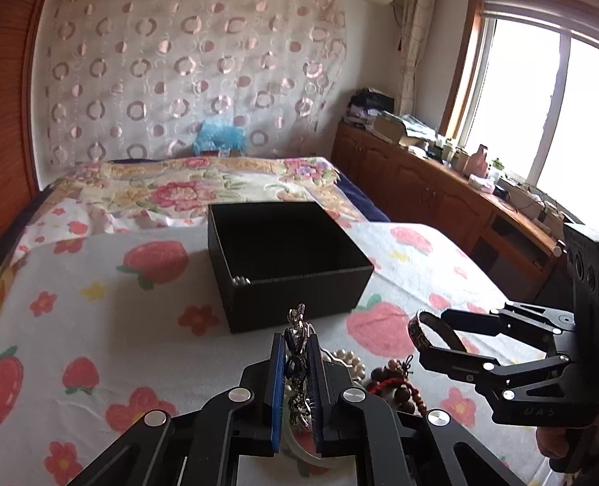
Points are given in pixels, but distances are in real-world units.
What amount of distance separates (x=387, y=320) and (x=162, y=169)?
4.111 feet

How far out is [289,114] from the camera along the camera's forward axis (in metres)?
2.002

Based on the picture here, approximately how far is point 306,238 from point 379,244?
0.125 m

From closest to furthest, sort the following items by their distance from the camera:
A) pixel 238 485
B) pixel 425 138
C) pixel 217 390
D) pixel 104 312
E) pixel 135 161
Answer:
pixel 238 485 < pixel 217 390 < pixel 104 312 < pixel 135 161 < pixel 425 138

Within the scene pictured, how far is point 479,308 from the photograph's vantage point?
314 mm

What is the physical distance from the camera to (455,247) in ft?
1.489

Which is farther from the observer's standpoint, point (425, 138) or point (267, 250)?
point (425, 138)

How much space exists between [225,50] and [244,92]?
37.7 cm

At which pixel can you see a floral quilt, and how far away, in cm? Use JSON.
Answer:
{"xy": [190, 185], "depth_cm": 109.7}

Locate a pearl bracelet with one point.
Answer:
(348, 359)

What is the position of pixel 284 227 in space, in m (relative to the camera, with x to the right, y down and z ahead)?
(-0.018, -0.019, 0.323)

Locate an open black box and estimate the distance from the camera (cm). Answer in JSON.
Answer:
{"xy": [292, 256], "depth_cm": 31.5}

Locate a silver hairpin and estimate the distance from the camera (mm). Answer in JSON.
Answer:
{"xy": [297, 363], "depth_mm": 110}

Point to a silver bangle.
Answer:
(435, 324)

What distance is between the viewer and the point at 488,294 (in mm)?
350

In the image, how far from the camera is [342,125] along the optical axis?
7.140ft

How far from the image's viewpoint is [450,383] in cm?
20.6

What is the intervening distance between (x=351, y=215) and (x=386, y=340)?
90.9 centimetres

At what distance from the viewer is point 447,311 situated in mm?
201

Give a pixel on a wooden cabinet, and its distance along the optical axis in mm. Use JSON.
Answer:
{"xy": [452, 190], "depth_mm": 1313}

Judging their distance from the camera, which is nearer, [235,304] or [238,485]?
[238,485]

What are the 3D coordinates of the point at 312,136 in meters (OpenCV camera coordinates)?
(0.112, -0.903, 2.181)

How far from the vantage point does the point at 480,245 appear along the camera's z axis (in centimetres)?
122.8
